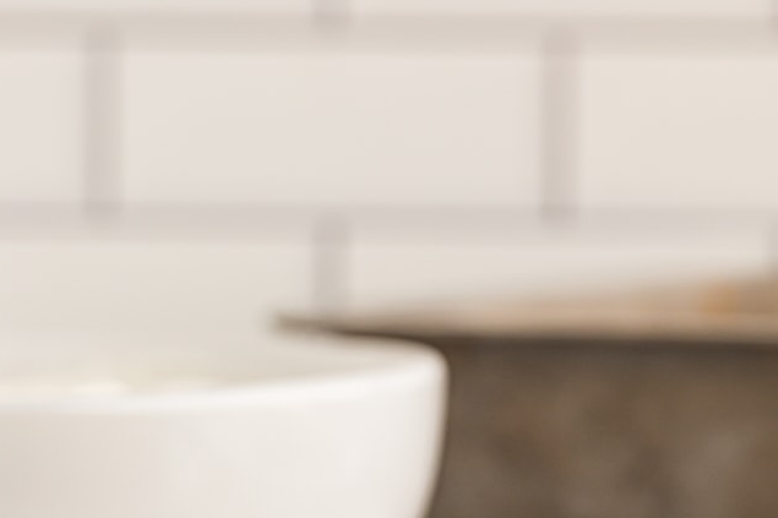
What's the z-distance of the white subway tile at [538, 267] from the camera?
Answer:
988 mm.
So which is further, the spot at pixel [310, 439] or the spot at pixel [609, 10]?
Answer:
The spot at pixel [609, 10].
What distance is the spot at pixel [98, 186] from the camera at?
Answer:
970 mm.
Compute the depth of the spot at pixel [653, 93] in camera coordinates.
Answer:
975 mm.
How long would a straight line from the white subway tile at [538, 267] to the spot at pixel [609, 10] be?
Answer:
92 mm.
distance from the spot at pixel [98, 186] to the spot at pixel [310, 439]?
Answer:
554 mm.
